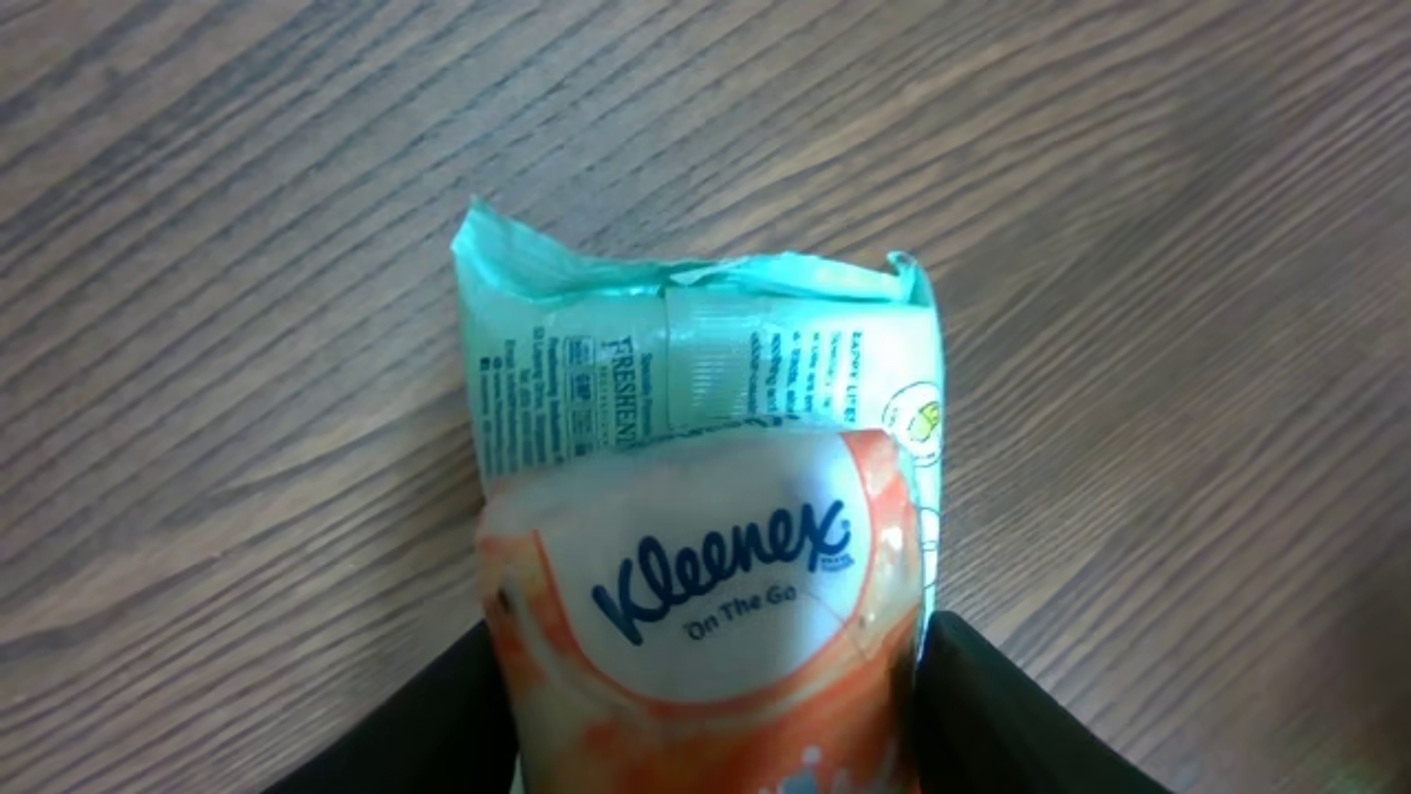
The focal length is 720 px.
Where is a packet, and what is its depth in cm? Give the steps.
Pixel: (702, 616)
Edge pixels: (486, 612), (918, 612)
Size in pixels = 918 − 486 = 432 px
Physical size ≈ 4.9 cm
Distance from the camera = focal length × physical size ÷ size in pixels = 720 × 4.9 ÷ 432 = 8.2 cm
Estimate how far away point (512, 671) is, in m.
0.079
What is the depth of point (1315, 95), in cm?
24.7
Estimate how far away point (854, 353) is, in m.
0.101
